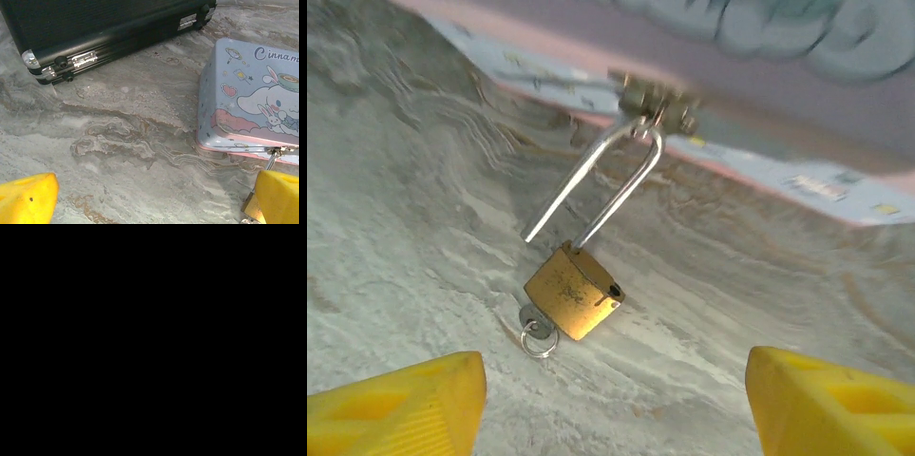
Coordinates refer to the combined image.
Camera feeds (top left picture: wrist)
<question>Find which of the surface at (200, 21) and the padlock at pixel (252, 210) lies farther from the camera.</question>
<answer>The more distant is the surface at (200, 21).</answer>
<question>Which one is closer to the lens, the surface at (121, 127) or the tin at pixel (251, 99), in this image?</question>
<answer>The closer one is the tin at pixel (251, 99).</answer>
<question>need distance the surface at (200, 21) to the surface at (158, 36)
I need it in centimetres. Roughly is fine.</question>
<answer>Estimated: 8 centimetres.</answer>
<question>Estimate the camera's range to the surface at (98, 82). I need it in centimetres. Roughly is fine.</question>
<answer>Approximately 29 centimetres.</answer>
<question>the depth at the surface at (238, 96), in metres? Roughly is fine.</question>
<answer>About 0.21 metres.</answer>
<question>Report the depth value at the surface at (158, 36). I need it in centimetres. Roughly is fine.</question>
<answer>Around 30 centimetres.</answer>
